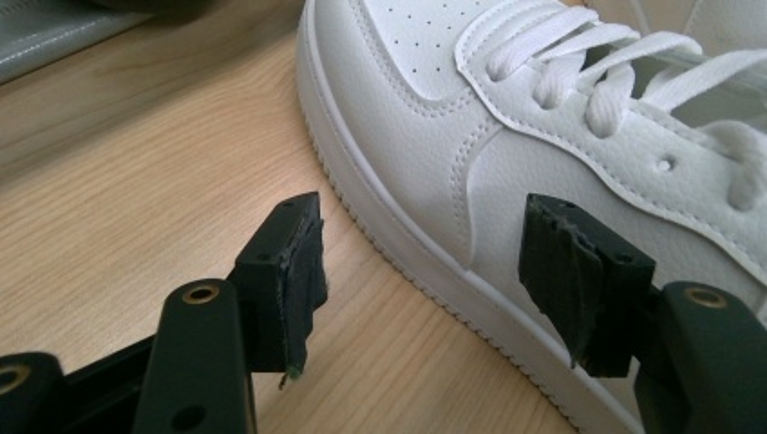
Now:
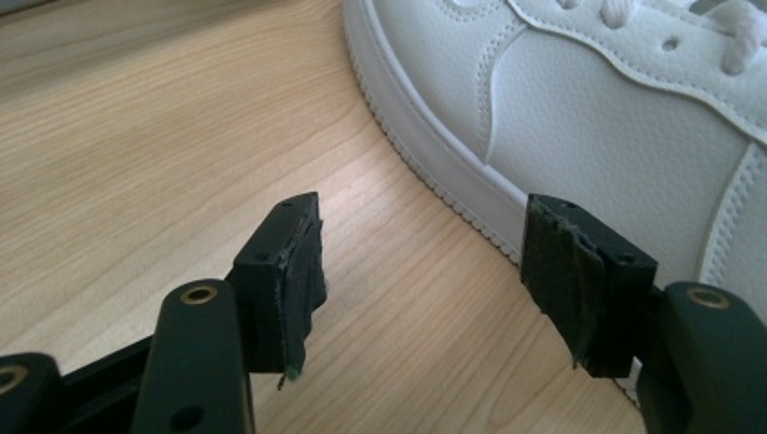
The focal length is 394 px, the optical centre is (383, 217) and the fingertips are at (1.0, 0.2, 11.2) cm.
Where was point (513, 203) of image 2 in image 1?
[501, 311]
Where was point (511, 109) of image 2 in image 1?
[491, 217]
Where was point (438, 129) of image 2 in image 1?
[412, 230]
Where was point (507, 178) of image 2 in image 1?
[491, 284]
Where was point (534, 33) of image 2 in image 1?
[511, 134]
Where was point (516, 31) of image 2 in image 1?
[491, 132]
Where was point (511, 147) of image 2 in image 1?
[494, 257]
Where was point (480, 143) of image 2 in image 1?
[459, 250]
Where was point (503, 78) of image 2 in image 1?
[480, 183]
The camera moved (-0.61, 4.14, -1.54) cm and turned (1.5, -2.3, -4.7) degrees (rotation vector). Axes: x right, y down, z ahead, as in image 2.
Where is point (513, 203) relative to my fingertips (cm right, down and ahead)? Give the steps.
In image 1: (501, 311)
Lens distortion: small
Corrected for the turn = (501, 311) rotated by (-1.5, 2.3, 4.7) degrees = (511, 333)
Parallax in y = 333 - 203 = 130 px
Pixels from centre = 333 - 217 = 116 px
Depth = (focal length * move down - pixels from centre * move ahead) / parallax = (394 * 4.14 - 116 * (-1.54)) / 130 = (1631.16 - (-178.64)) / 130 = 1809.8 / 130 = 13.9 cm
Right of the camera = (x - centre x) * depth / focal length = (513 - 383) * 13.9 / 394 = 4.6 cm
Down from the camera = (y - centre y) * depth / focal length = (203 - 217) * 13.9 / 394 = -0.5 cm
Offset = (right, down, depth) - fingertips = (4.6, -0.5, 13.9) - (1.0, 0.2, 11.2) = (3.6, -0.7, 2.7) cm
Would closing now pinch that exact spot? no
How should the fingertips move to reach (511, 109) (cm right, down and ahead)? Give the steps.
In image 1: (491, 217)
Lens distortion: small
Corrected for the turn = (491, 217) rotated by (-1.5, 2.3, 4.7) degrees = (507, 237)
Parallax in y = 237 - 109 = 128 px
Pixels from centre = 237 - 217 = 20 px
Depth = (focal length * move down - pixels from centre * move ahead) / parallax = (394 * 4.14 - 20 * (-1.54)) / 128 = (1631.16 - (-30.8)) / 128 = 1661.96 / 128 = 13.0 cm
Right of the camera = (x - centre x) * depth / focal length = (511 - 383) * 13.0 / 394 = 4.2 cm
Down from the camera = (y - centre y) * depth / focal length = (109 - 217) * 13.0 / 394 = -3.6 cm
Offset = (right, down, depth) - fingertips = (4.2, -3.6, 13.0) - (1.0, 0.2, 11.2) = (3.2, -3.8, 1.8) cm
Would closing now pinch that exact spot? no
